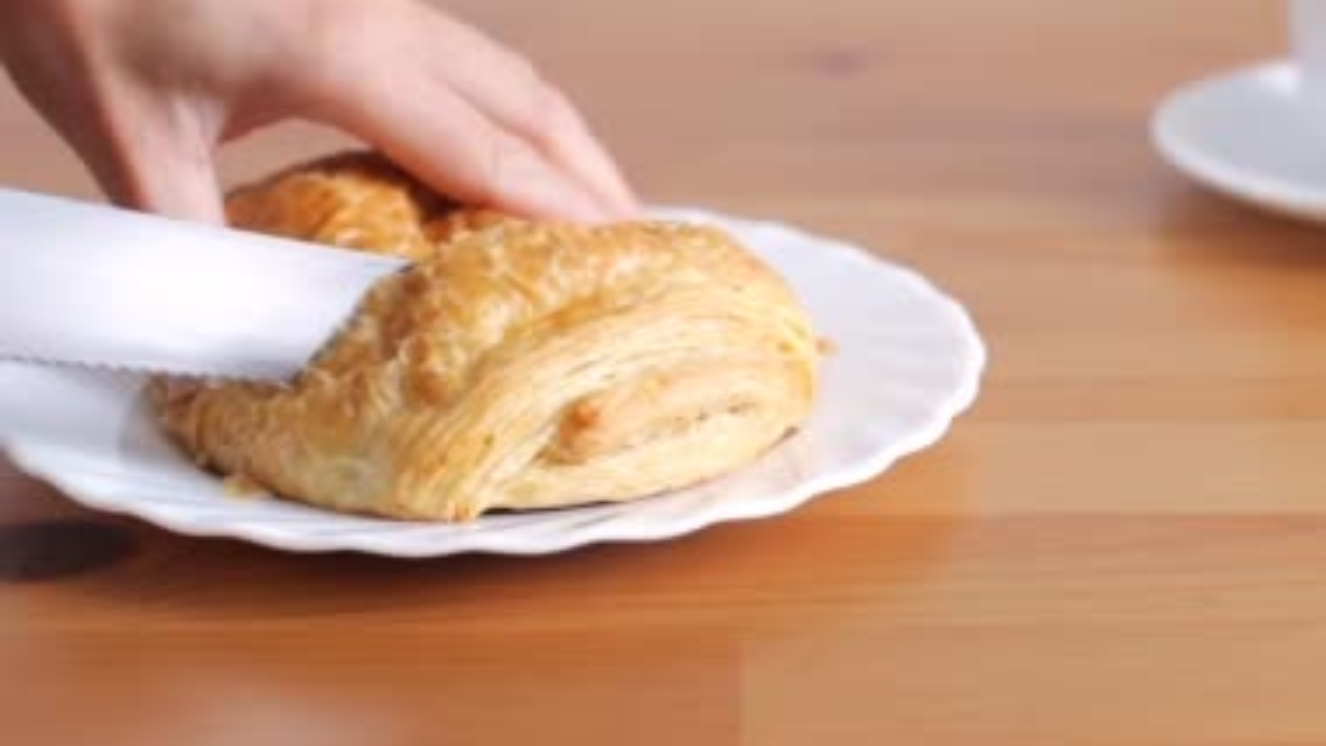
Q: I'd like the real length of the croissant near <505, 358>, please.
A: Approximately 5.1 inches
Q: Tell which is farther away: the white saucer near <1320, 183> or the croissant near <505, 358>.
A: The white saucer
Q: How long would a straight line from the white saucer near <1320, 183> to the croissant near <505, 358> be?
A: Approximately 11.1 inches
